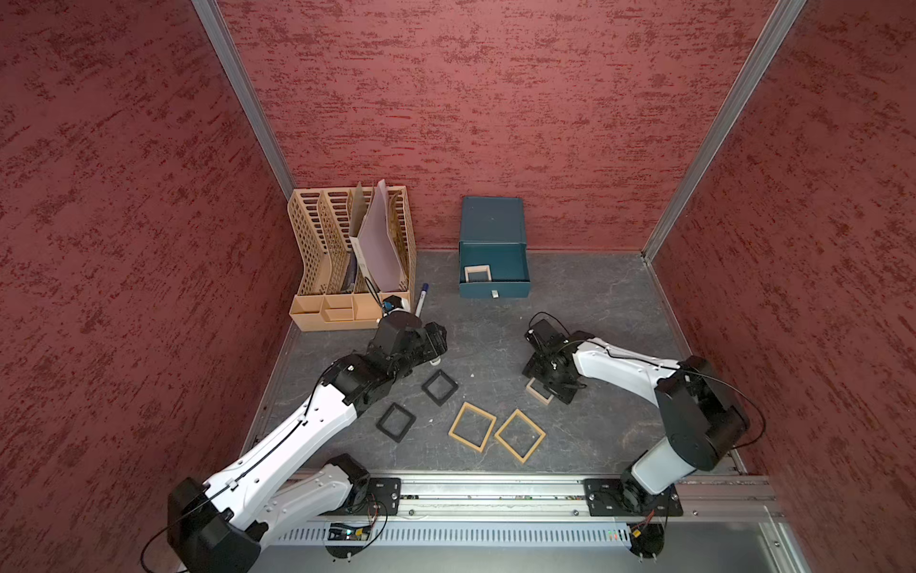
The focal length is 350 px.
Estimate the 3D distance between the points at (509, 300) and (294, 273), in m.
0.690
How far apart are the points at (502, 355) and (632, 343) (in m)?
0.390
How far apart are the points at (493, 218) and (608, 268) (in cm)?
47.3
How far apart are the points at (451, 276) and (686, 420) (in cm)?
81.5
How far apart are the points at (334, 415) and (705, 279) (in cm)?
102.4
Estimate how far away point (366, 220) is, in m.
0.880
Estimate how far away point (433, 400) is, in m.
0.898
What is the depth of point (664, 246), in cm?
119.4
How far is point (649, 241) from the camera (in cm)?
122.9
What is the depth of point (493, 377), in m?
0.937
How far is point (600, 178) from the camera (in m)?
1.044
